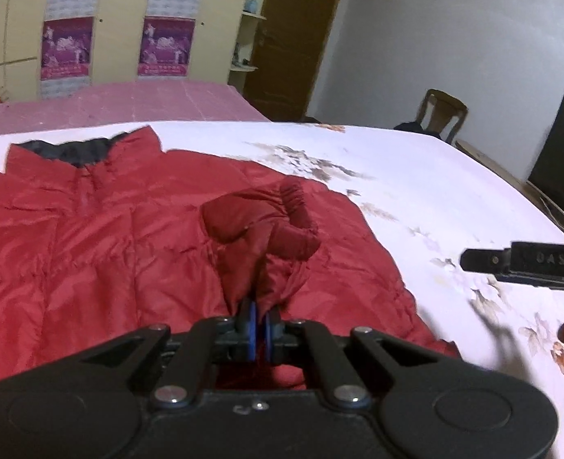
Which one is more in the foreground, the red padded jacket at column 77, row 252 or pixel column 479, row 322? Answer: The red padded jacket at column 77, row 252
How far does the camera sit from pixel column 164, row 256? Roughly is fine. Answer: 0.19m
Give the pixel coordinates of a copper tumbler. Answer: This image doesn't seem to have a copper tumbler in it.
